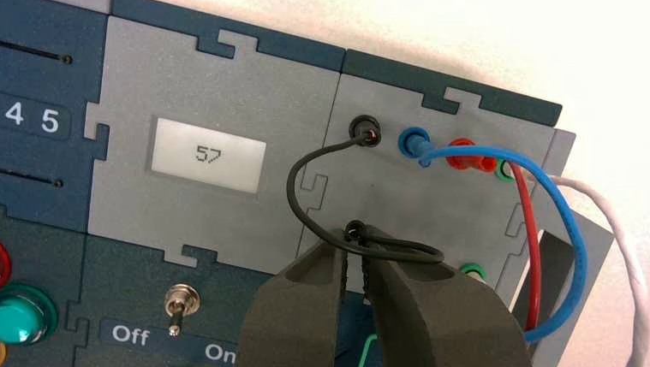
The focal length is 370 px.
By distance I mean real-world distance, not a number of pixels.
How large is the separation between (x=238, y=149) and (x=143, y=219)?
5.7 cm

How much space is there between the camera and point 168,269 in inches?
7.04

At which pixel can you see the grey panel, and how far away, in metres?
(401,189), 0.167 metres

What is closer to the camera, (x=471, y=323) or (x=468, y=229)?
(x=471, y=323)

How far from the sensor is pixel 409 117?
0.520 feet

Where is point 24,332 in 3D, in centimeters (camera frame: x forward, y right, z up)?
(17.8, -14.3, -7.1)

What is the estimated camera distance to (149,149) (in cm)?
16.4

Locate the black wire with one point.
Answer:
(293, 186)

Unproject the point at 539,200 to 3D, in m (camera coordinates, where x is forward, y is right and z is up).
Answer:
(0.167, 0.101, -0.008)

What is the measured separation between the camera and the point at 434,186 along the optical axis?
16.7 cm

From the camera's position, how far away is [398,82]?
0.155 metres

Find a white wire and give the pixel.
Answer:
(627, 251)

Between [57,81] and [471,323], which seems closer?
[471,323]

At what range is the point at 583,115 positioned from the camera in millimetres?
162

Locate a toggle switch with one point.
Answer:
[179,299]

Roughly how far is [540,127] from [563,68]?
0.029 m

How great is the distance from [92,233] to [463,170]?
176mm

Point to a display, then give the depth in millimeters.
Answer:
[209,154], 165 millimeters

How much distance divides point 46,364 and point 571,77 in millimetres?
293

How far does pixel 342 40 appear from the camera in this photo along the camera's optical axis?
16.1 centimetres

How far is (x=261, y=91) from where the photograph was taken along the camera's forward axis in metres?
0.157
